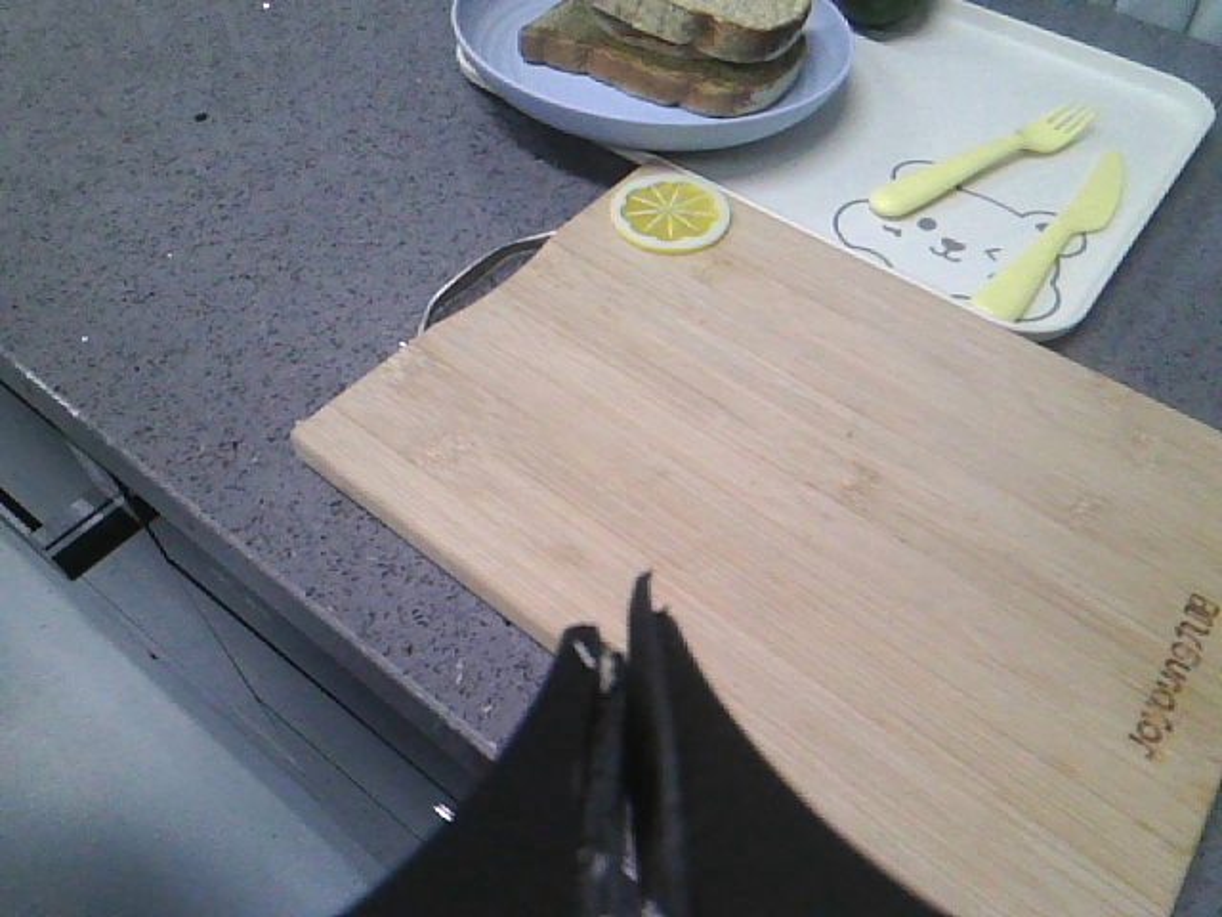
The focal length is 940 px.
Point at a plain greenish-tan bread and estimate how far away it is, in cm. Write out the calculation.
Position in the image: (566, 39)
Edges: (519, 36), (790, 82)
Size in pixels = sqrt((790 - 519)^2 + (82 - 36)^2) = 275 px
Physical size: about 15.2 cm
Distance from the camera = focal length * physical size / size in pixels = 940 * 15.2 / 275 = 52.0 cm
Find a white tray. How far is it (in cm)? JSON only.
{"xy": [948, 85], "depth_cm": 56.3}
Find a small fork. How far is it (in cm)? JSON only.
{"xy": [1062, 125], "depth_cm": 53.0}
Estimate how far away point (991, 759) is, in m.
0.295
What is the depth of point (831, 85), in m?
0.490
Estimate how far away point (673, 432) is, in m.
0.373
